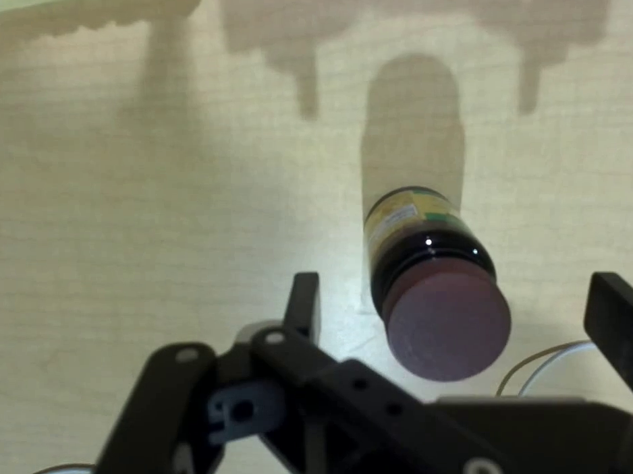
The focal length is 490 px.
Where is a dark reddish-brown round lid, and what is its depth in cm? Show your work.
Position in the image: (445, 311)
Edges: (387, 331), (508, 306)
Size in pixels = sqrt((508 - 387)**2 + (331 - 306)**2) = 124 px
True size ~ 3.9 cm
Depth = focal length * true size / size in pixels = 490 * 3.9 / 124 = 15.4 cm
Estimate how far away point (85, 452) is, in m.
0.285
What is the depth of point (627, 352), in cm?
13.5
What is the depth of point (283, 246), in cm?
24.5
